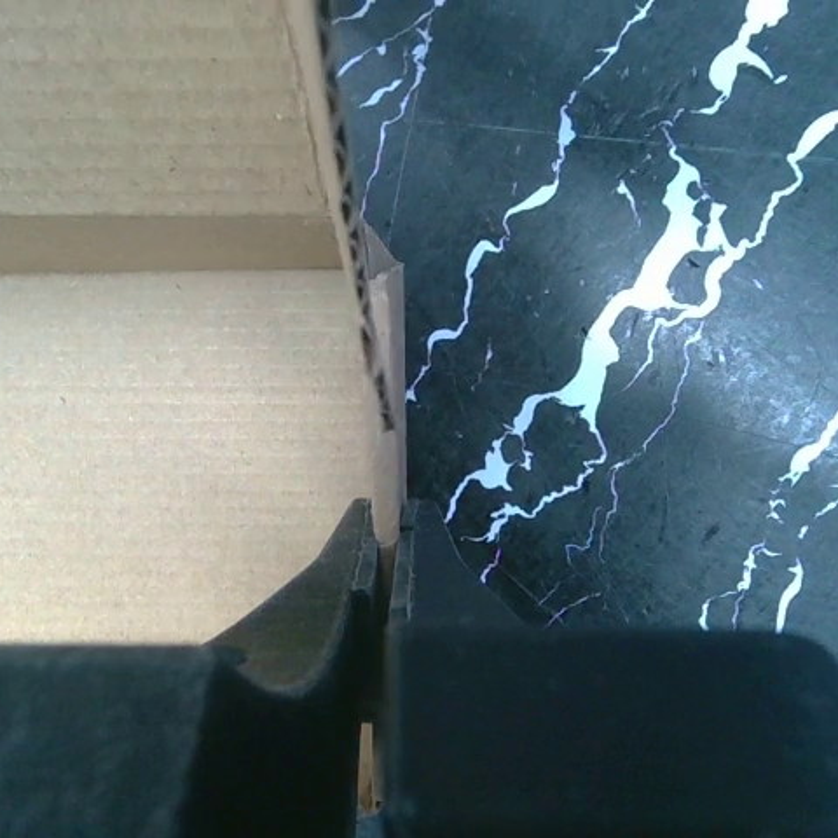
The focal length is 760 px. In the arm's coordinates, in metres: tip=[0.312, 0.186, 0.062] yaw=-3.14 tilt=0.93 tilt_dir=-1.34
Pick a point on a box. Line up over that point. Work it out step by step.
Box: pixel (49, 295)
Spot straight below the gripper: (453, 500)
Gap right in the image ≈ -0.085 m
Gap up in the image ≈ 0.049 m
Image right, in the arm's axes = (cos(yaw), sin(yaw)) = (cos(-3.14), sin(-3.14)) = (-1.000, -0.002)
Image up, in the arm's axes = (-sin(yaw), cos(yaw)) = (0.002, -1.000)
Move = gap right × image right + gap up × image up = -0.085 × (-1.000, -0.002) + 0.049 × (0.002, -1.000) = (0.085, -0.049) m
Target = tip + move = (0.312, 0.186) + (0.085, -0.049) = (0.397, 0.137) m
Length of the move = √(0.085² + (-0.049)²) = 0.098 m
Lined up before moving (within 0.02 m)? 0.098 ≥ 0.02, so no
